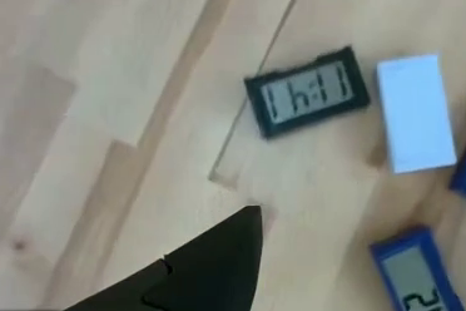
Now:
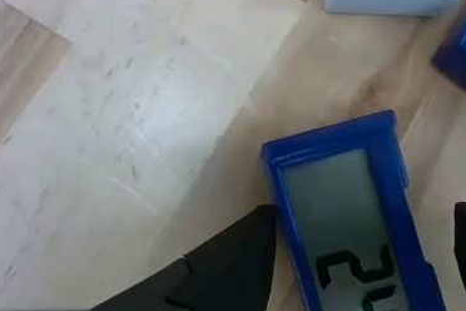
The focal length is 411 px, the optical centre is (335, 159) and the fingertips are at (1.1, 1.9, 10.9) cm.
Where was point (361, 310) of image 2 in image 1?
out of view
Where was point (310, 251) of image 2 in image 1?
[399, 294]
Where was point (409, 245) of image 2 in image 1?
[446, 288]
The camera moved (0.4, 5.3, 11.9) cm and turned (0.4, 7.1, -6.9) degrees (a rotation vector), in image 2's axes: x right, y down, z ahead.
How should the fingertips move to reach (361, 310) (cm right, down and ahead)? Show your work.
In image 1: out of view, so can't triangulate
Estimated depth ≈ 10.3 cm
Right of the camera = (x - centre x) × depth / focal length = (361 - 335) × 10.3 / 411 = 0.7 cm
Down from the camera = (y - centre y) × depth / focal length = (310 - 159) × 10.3 / 411 = 3.8 cm
From the fingertips = (right, down, depth) - fingertips = (0.7, 3.8, 10.3) - (1.1, 1.9, 10.9) = (-0.4, 1.9, -0.6) cm
Between the fingers? maybe
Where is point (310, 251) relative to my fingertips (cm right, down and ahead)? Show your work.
In image 1: (399, 294)
Lens distortion: small
Without the rotation = (399, 294) rotated by (-0.4, -7.1, 6.9) degrees = (331, 300)
Shift in y = 300 - 251 = 49 px
Pixels from centre = 300 - 159 = 141 px
Depth = (focal length × move down - pixels from centre × move ahead) / shift = (411 × 5.3 - 141 × 11.9) / 49 = (2178.3 - 1677.9) / 49 = 500.4 / 49 = 10.2 cm
Right of the camera = (x - centre x) × depth / focal length = (310 - 335) × 10.2 / 411 = -0.6 cm
Down from the camera = (y - centre y) × depth / focal length = (251 - 159) × 10.2 / 411 = 2.3 cm
From the fingertips = (right, down, depth) - fingertips = (-0.6, 2.3, 10.2) - (1.1, 1.9, 10.9) = (-1.7, 0.4, -0.7) cm
Between the fingers? yes
